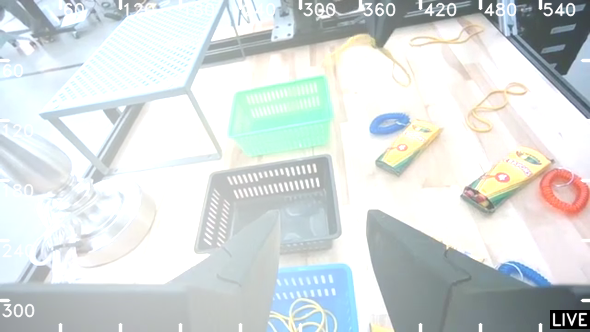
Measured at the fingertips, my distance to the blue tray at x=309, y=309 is 8.7 inches.
